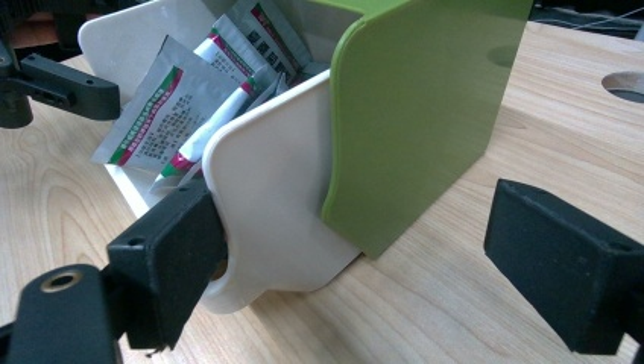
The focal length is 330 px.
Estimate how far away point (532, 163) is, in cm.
21.8
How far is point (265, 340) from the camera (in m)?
0.158
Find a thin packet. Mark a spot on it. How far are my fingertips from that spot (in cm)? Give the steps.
Where the fingertips would meet: pixel (347, 201), depth: about 11.2 cm
Thin packet: pixel (184, 90), depth: about 16.0 cm
Forward = object depth - fingertip depth = 16.0 - 11.2 = 4.8 cm
Right of the fingertips: about -7.5 cm
Down from the fingertips: about -5.1 cm
Total distance = sqrt(forward^2 + right^2 + down^2) = sqrt(4.8^2 + (-7.5)^2 + (-5.1)^2) = 10.3 cm
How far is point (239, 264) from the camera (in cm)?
10.0
